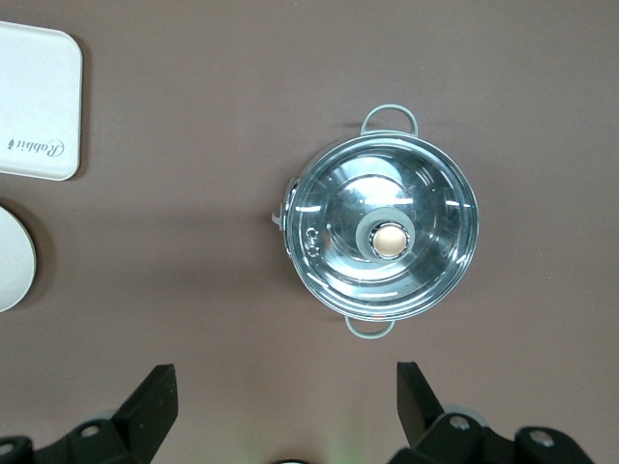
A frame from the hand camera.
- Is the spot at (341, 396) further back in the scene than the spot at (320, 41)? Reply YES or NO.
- YES
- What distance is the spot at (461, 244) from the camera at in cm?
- 49.3 cm
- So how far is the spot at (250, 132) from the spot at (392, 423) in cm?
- 56.7 cm
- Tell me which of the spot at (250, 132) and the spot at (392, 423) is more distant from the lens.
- The spot at (392, 423)
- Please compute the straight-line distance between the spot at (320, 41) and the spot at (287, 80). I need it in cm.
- 7.5 cm
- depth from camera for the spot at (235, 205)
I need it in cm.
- 60.2 cm
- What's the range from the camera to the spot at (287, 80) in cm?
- 56.5 cm
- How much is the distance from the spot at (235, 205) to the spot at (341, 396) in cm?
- 38.6 cm
